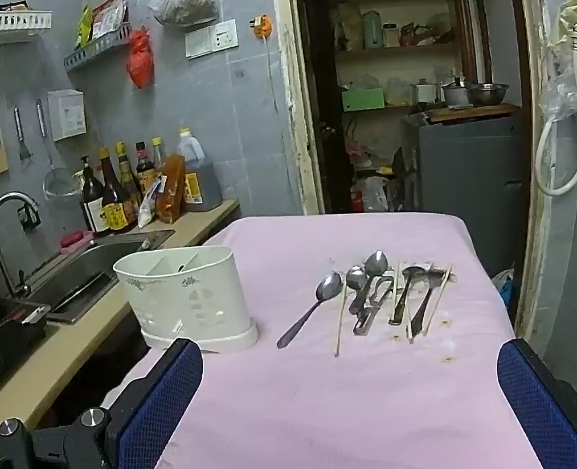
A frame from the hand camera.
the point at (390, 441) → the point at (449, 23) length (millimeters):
2322
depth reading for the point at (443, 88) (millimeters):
1431
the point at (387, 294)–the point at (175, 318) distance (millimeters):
301
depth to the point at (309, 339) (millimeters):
434
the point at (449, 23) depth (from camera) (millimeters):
1759
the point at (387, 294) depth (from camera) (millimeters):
492
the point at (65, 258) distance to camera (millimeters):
916
